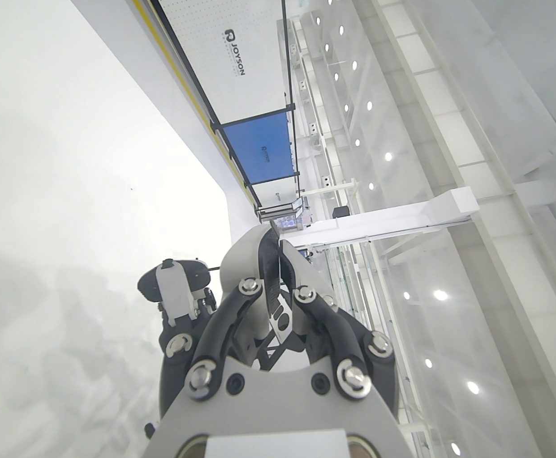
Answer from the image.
As for the spot at pixel (71, 136) and the spot at pixel (450, 246), the farther away is the spot at pixel (450, 246).
The additional distance from the camera to the spot at pixel (450, 240), beyond the spot at pixel (213, 45), is one hundred forty-two centimetres.
Compared with the spot at pixel (202, 61), the spot at pixel (340, 171) is farther from the lens by three hundred eighty-seven centimetres.
The estimated distance from the spot at pixel (450, 240) to the spot at pixel (202, 61) is four hundred nine centimetres.
Measured from the camera, the spot at pixel (385, 272) is five hundred two centimetres away.
